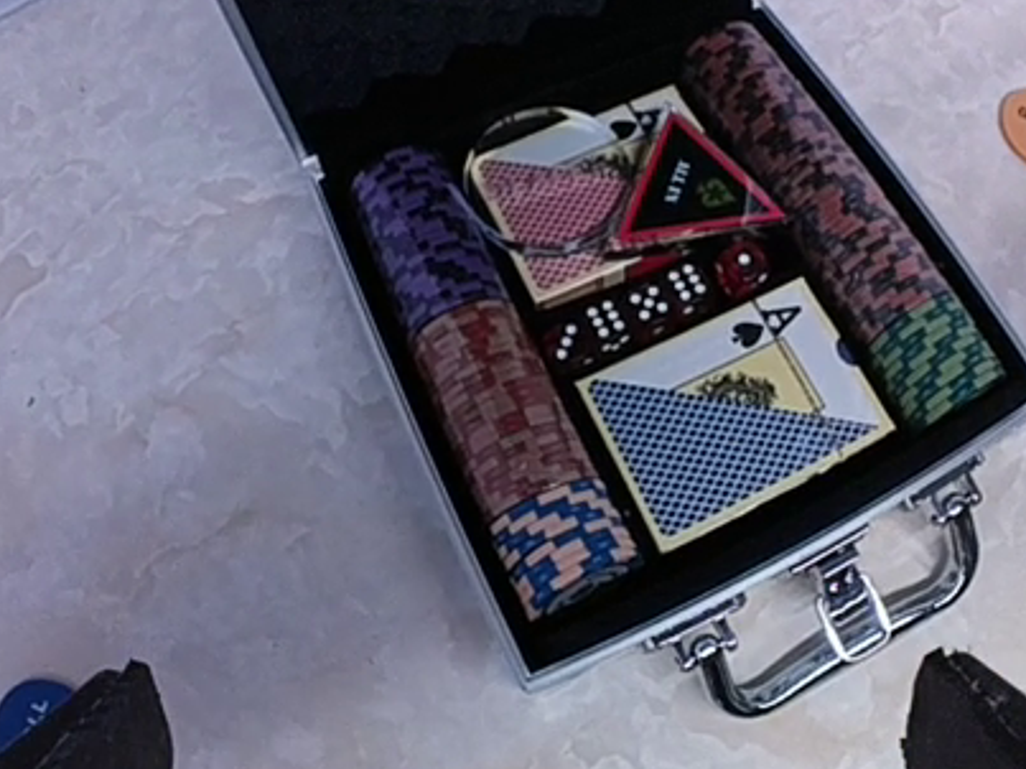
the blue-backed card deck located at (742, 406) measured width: 0.063 m
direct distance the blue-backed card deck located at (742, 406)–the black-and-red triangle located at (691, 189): 0.080 m
